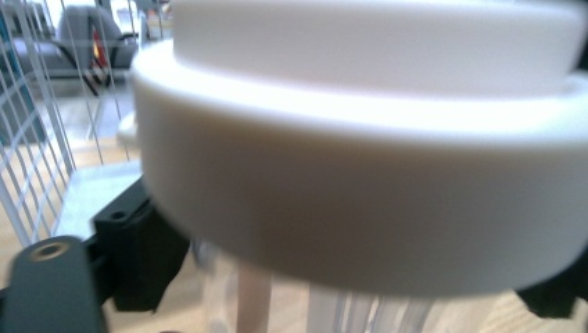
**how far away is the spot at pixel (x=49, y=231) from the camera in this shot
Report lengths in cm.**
23.5 cm

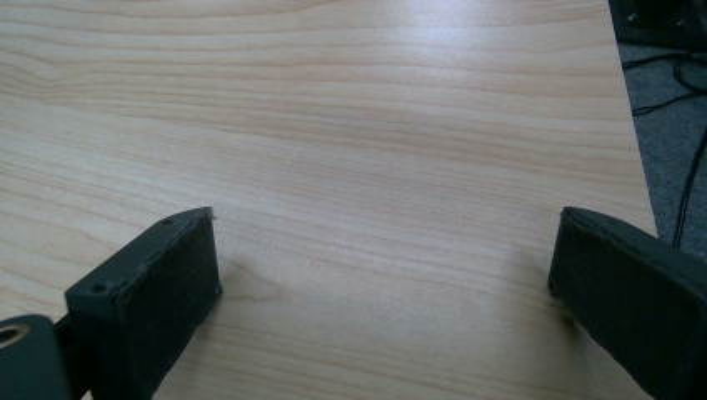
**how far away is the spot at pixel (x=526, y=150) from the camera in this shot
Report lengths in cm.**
10.2 cm

